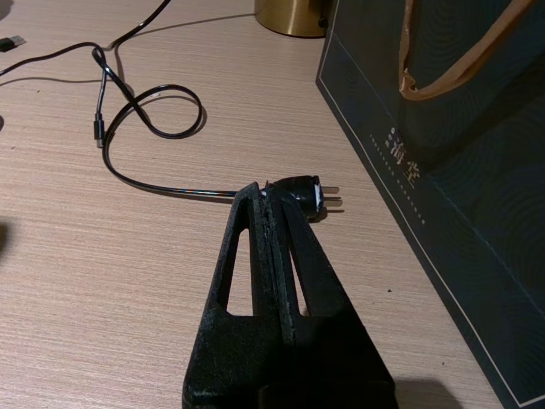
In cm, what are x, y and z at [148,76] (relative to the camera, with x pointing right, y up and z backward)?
(-13.5, 13.8, -40.6)

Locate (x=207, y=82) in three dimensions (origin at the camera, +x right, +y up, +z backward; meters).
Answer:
(-0.070, 0.128, -0.405)

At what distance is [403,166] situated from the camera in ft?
0.95

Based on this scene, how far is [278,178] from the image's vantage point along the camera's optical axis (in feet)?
1.07

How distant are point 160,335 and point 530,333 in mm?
198

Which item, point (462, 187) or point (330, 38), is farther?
point (330, 38)

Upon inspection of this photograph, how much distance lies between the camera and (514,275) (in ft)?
0.69

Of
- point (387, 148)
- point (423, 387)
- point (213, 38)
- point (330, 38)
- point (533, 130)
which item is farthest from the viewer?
point (213, 38)

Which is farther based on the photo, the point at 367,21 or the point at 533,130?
the point at 367,21

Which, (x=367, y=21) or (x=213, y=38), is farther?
(x=213, y=38)

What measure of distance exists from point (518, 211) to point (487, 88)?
64mm

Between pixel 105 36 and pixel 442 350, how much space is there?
18.36 inches

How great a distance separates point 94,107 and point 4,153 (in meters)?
0.09

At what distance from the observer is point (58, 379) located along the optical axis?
0.20m

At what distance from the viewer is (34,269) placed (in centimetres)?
24.5

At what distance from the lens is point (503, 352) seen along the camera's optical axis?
0.731 feet

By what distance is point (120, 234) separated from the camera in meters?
0.27

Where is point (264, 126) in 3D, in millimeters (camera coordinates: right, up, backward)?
(-9, 72, -366)

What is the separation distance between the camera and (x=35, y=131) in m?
0.33

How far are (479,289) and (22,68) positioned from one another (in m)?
0.47

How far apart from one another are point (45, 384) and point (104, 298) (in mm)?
58

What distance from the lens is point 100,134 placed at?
32.6 centimetres

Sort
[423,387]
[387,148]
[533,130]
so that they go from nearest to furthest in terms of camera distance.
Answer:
[533,130]
[423,387]
[387,148]
